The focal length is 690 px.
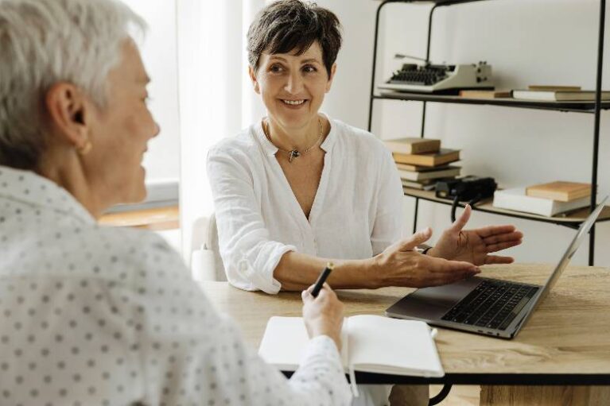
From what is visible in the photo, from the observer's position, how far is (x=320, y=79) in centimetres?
191

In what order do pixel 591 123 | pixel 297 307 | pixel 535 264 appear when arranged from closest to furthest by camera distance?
pixel 297 307
pixel 535 264
pixel 591 123

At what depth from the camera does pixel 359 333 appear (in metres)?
1.25

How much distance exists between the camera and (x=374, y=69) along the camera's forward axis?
10.1 feet

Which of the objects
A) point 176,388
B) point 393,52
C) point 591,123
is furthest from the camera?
point 393,52

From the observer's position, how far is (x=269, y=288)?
4.97 ft

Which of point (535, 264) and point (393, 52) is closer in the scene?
point (535, 264)

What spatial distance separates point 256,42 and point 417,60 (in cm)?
165

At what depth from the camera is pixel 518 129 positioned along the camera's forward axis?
294 cm

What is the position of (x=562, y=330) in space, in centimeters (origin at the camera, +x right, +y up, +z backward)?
(50, -25, -133)

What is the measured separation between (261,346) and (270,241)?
435mm

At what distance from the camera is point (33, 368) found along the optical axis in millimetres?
702

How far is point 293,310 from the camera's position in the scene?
1.42m

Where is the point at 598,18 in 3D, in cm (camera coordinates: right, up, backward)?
(112, 70, -262)

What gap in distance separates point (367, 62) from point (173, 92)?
113 centimetres

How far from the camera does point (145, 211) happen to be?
4027 mm

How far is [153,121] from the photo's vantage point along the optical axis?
915 mm

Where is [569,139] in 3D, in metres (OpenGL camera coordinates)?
(1.06, 0.26, -2.77)

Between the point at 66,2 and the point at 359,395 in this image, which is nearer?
the point at 66,2

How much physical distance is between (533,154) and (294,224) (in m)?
1.47

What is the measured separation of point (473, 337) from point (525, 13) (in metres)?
1.98

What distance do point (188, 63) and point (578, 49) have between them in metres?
1.58

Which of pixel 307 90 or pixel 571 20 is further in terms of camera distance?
pixel 571 20
